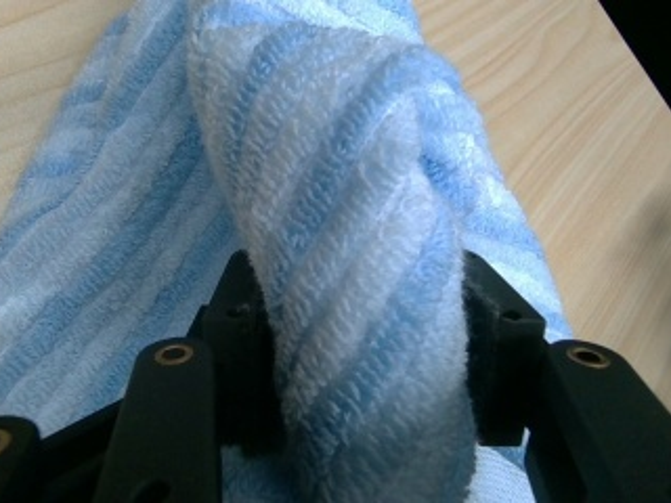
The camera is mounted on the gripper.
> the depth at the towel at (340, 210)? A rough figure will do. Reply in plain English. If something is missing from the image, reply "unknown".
The towel at (340, 210) lies at roughly 8 centimeters from the camera.
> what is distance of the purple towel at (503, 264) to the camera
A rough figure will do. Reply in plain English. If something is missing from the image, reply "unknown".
unknown
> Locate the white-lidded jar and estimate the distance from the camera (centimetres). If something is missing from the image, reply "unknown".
unknown
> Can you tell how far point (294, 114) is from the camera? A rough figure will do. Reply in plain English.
The estimated depth of point (294, 114) from the camera is 8 centimeters.
